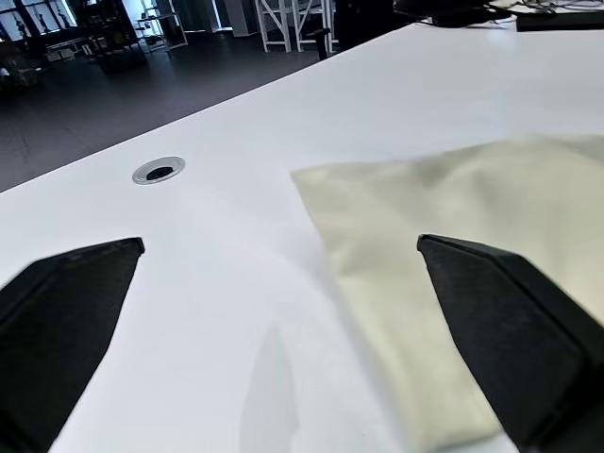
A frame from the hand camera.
What's the spatial distance between the shirt @ (429, 203) and point (278, 87), in centimeters?
39.4 centimeters.

Pick the farther one: point (411, 319) or the shirt @ (429, 203).
The shirt @ (429, 203).

Point (342, 371) — depth, in centimeters?
14.8 centimeters.

I'd like to know the distance between point (118, 299) and point (356, 298). In centimeters, please.
12.8 centimeters.

